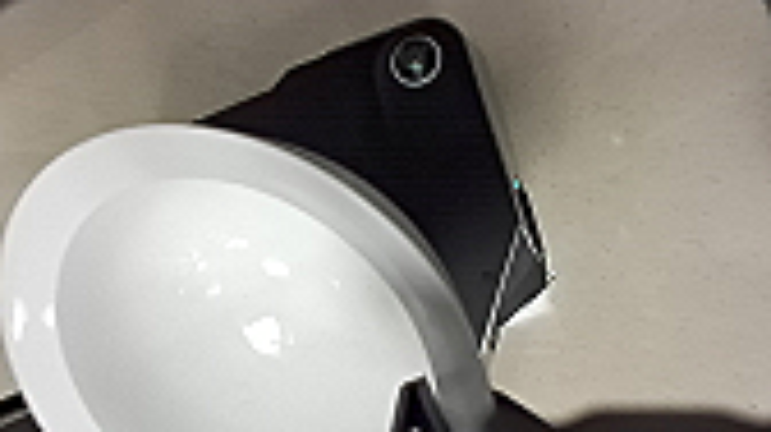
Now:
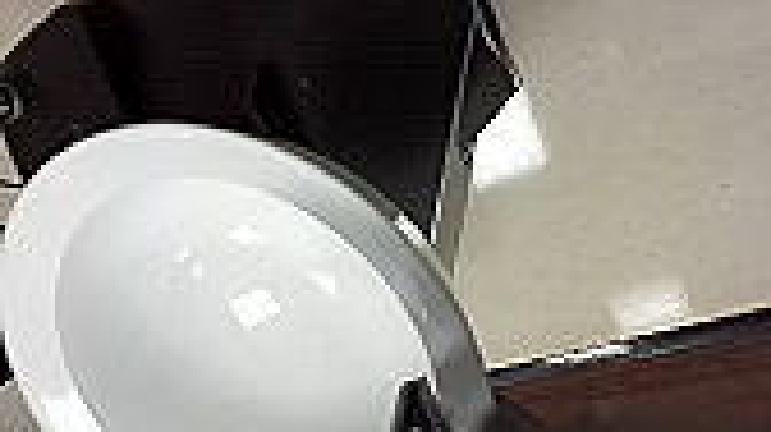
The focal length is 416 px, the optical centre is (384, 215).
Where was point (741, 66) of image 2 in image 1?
[758, 284]
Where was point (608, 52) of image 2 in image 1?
[628, 249]
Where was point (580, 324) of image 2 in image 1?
out of view
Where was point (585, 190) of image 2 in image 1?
[603, 381]
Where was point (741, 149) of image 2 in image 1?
[764, 366]
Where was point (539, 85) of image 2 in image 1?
[561, 267]
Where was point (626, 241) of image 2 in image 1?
out of view
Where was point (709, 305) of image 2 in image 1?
out of view
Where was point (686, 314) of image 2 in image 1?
out of view
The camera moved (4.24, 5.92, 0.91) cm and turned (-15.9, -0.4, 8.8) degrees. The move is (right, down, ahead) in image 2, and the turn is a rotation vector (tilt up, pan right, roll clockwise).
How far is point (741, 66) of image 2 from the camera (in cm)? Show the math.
Same point in image 1: (758, 284)
Lens distortion: small
Without the rotation = (758, 284) rotated by (15.9, 0.4, -8.8) degrees = (765, 109)
Parallax in y = 109 − 66 = 43 px
Pixels from centre = 109 − 215 = -106 px
Depth = (focal length × move down − pixels from centre × move ahead) / parallax = (416 × 5.92 − (-106) × 0.91) / 43 = (2462.72 − (-96.46)) / 43 = 2559.18 / 43 = 59.5 cm
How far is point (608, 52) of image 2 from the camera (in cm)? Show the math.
Same point in image 1: (628, 249)
Lens distortion: small
Without the rotation = (628, 249) rotated by (15.9, 0.4, -8.8) degrees = (632, 93)
Parallax in y = 93 − 52 = 41 px
Pixels from centre = 93 − 215 = -122 px
Depth = (focal length × move down − pixels from centre × move ahead) / parallax = (416 × 5.92 − (-122) × 0.91) / 41 = (2462.72 − (-111.02)) / 41 = 2573.74 / 41 = 62.8 cm
